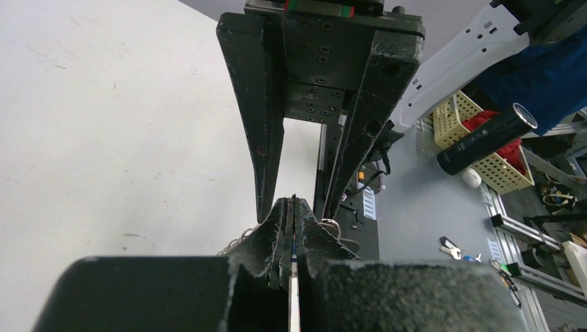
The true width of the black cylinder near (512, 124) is 0.065m.
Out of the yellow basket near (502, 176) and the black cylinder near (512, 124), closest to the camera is the black cylinder.
